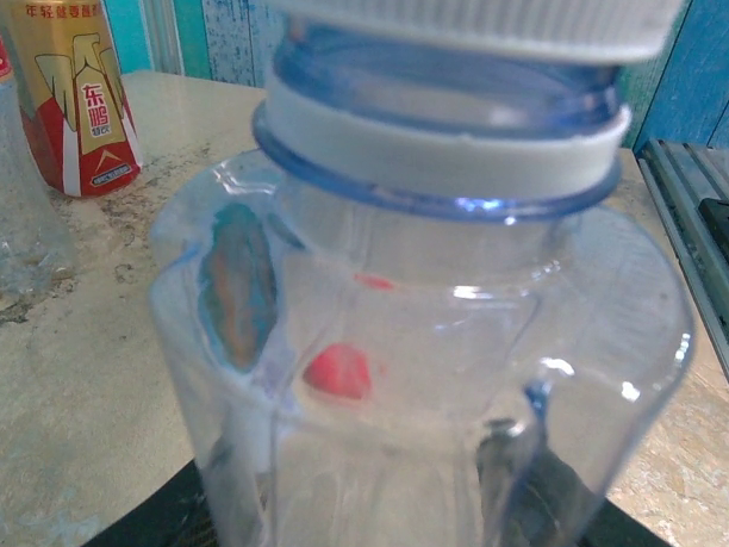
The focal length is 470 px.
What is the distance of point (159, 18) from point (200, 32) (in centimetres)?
6.2

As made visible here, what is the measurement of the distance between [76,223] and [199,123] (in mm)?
237

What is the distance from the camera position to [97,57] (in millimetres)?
329

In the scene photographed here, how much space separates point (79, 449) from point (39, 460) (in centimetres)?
1.4

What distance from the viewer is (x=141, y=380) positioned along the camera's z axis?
8.79 inches

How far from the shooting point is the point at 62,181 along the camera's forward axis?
0.36m

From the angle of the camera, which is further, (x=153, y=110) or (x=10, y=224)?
(x=153, y=110)

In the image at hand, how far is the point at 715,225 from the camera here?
1.261ft

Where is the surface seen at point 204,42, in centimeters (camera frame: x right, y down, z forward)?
(-25.4, -36.7, 73.3)

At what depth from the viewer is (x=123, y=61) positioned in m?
0.69

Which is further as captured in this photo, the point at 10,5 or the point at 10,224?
the point at 10,5

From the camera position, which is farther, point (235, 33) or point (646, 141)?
point (235, 33)

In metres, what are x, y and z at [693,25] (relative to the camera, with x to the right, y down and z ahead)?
(0.375, -0.282, 0.517)

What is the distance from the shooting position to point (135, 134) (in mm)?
384

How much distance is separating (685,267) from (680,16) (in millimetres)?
352

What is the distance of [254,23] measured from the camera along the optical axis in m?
0.69

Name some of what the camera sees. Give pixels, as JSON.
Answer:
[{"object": "bluish bottle", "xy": [417, 378]}]

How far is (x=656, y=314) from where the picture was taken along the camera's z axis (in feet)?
0.94
